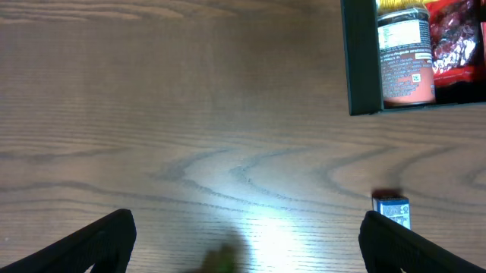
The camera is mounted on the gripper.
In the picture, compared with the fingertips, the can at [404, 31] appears higher.
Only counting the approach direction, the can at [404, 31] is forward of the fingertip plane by 21.1 centimetres.
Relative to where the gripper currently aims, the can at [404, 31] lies 17.0 centimetres right and 5.9 centimetres up.
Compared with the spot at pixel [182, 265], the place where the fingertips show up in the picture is higher.
